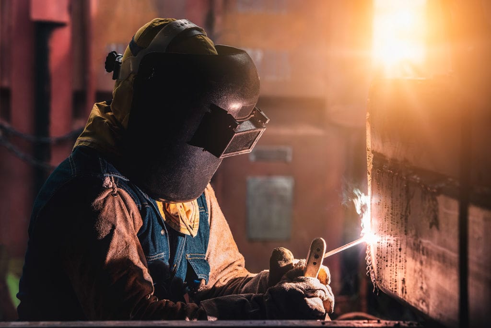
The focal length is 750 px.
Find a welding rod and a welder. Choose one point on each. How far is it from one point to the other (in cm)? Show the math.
Welding rod: pixel (344, 247), depth ≈ 155.8 cm
Welder: pixel (160, 198), depth ≈ 154.7 cm
Difference in the image plane ≈ 39.3 cm
Depth difference = 155.8 - 154.7 = 1.1 cm
Straight-line distance = √(difference in the image plane² + depth difference²) = √(39.3² + 1.1²) = 39.3 cm
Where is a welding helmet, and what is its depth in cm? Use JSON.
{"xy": [187, 114], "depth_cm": 149.9}
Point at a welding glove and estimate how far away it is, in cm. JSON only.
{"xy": [297, 289], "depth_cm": 144.3}
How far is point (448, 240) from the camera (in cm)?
123.5
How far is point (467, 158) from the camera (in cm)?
116.6
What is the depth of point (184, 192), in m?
1.557
